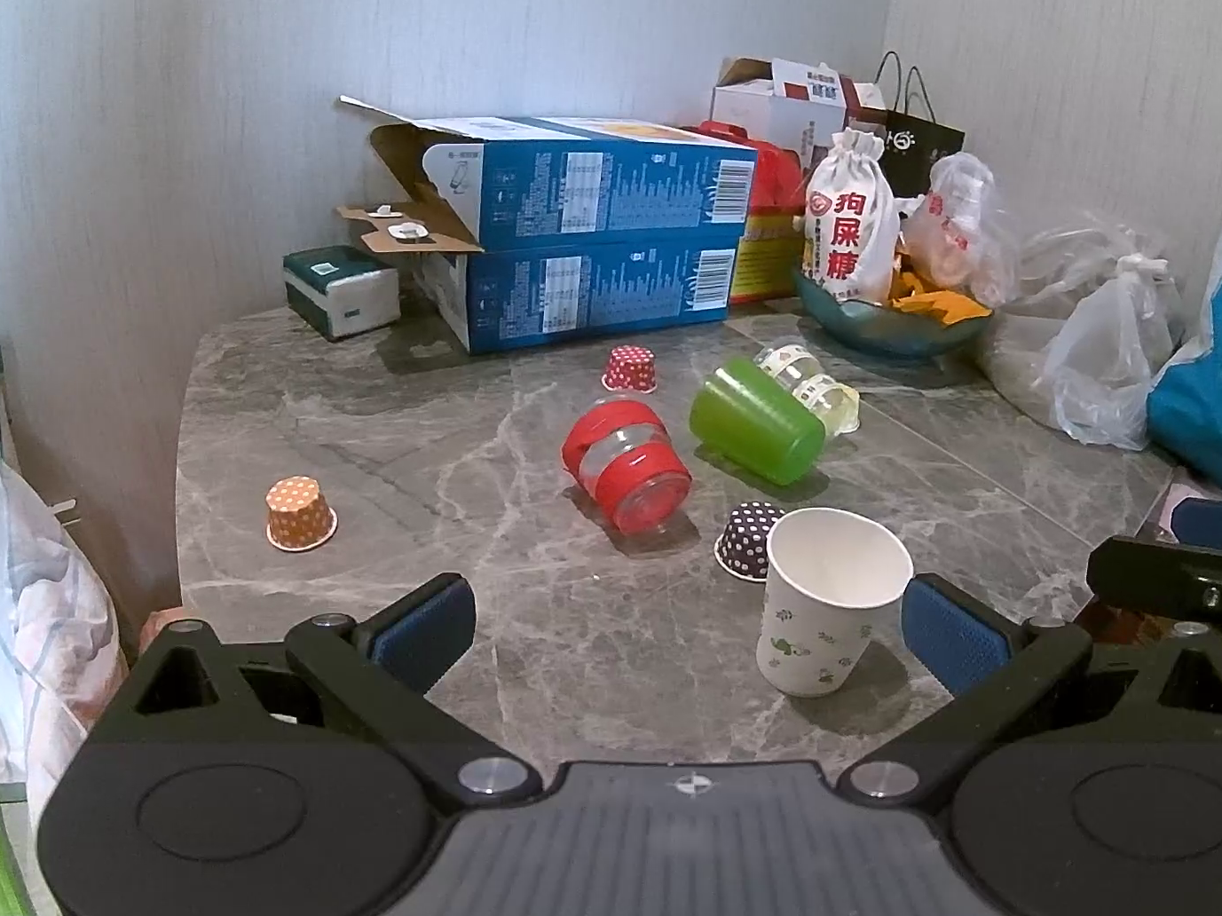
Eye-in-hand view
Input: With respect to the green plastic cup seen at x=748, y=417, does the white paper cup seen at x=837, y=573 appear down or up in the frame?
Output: down
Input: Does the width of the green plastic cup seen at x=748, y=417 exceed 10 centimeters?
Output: no
